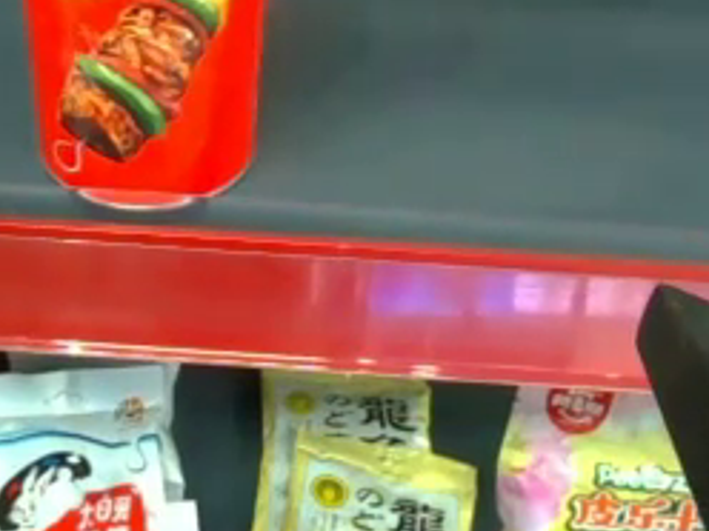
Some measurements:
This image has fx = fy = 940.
camera-to-red can at (144, 9) distance - 8.8in
camera-to-spot at (521, 135) distance - 12.8in
camera-to-spot at (447, 215) distance - 11.3in
camera-to-spot at (175, 229) distance - 10.4in
camera-to-spot at (192, 346) distance - 10.8in
camera-to-spot at (596, 246) distance - 11.5in
